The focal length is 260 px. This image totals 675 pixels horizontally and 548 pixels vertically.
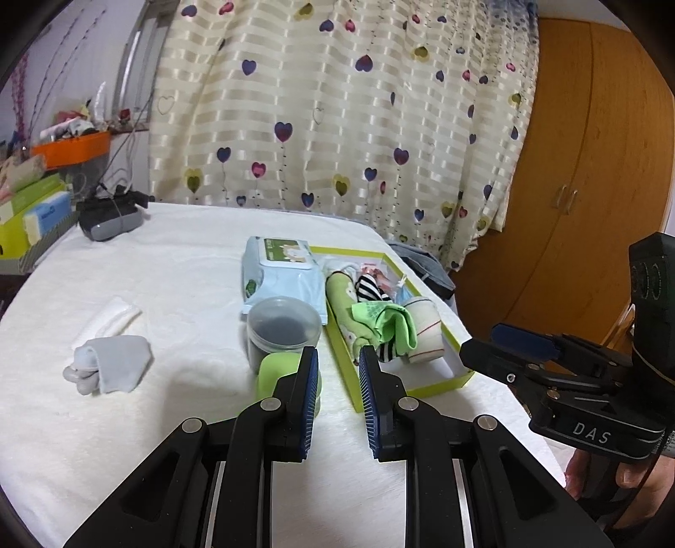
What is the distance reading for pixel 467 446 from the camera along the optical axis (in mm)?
62

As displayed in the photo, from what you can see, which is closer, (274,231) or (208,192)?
(274,231)

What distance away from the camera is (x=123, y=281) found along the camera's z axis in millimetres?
282

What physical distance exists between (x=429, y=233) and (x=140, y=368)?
3.505 ft

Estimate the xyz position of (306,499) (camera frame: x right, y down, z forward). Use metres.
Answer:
(-0.023, 0.164, 0.150)

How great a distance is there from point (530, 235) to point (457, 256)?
1.138ft

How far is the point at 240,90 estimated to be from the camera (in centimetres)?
52.7

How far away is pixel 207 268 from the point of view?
0.363 meters

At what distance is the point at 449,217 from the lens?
100.6cm

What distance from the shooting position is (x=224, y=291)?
1.085ft

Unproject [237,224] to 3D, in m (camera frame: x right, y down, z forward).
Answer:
(-0.207, -0.128, 0.501)

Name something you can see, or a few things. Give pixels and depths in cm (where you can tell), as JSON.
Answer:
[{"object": "wipes pack", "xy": [283, 274], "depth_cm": 28.3}, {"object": "green cloth", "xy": [386, 323], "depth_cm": 27.6}, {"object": "yellow-green box", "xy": [430, 382]}, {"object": "grey sock", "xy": [112, 363]}, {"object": "cream roll", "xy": [426, 333], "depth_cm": 27.7}, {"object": "clear jar", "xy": [281, 333]}]

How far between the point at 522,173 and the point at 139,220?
1.268 m

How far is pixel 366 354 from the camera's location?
0.368ft

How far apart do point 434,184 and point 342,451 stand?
3.149ft

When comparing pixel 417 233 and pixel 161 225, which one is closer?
pixel 161 225

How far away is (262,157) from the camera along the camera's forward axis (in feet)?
2.269

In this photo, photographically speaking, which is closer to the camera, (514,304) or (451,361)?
(451,361)
